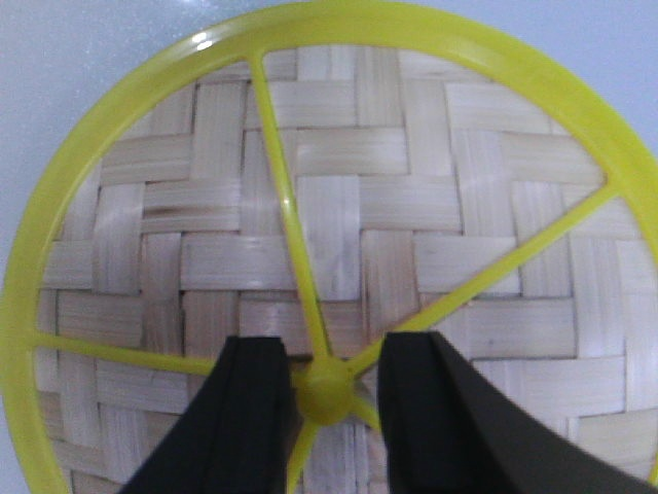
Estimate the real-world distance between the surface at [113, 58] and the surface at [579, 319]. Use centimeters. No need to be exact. The distance is about 17 cm.
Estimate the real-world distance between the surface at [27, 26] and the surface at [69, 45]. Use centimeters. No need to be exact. The distance is about 2 cm.
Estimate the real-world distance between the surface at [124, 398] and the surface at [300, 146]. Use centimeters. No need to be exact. The distance is about 9 cm.
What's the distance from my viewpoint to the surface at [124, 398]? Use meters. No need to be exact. It's about 0.15 m away.
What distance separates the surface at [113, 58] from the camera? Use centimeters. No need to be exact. Approximately 18 cm.
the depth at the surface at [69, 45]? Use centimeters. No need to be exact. Roughly 18 cm.
